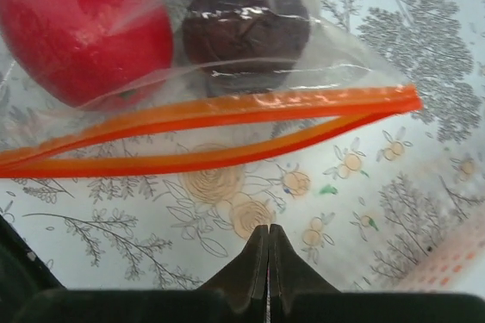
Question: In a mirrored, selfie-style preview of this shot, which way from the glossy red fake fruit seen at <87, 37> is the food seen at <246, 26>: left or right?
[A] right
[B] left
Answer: B

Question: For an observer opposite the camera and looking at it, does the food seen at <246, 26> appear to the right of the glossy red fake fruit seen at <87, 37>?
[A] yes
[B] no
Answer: B

